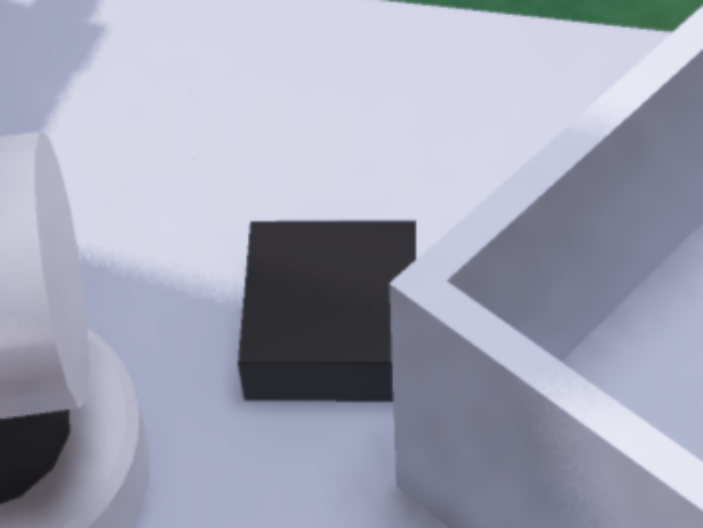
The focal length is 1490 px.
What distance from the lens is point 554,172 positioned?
0.46 meters

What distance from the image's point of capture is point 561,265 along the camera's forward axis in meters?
0.50

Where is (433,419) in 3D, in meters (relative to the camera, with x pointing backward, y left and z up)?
(-0.469, -0.026, -0.049)

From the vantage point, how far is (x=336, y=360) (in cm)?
53.0

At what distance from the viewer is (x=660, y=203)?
53.8 centimetres

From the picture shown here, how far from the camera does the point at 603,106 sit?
471 millimetres

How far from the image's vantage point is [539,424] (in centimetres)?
42.0

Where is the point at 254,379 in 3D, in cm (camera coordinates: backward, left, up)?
(-53.8, 3.5, -4.2)

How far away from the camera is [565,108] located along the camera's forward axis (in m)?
0.63

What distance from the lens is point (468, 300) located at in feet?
1.40
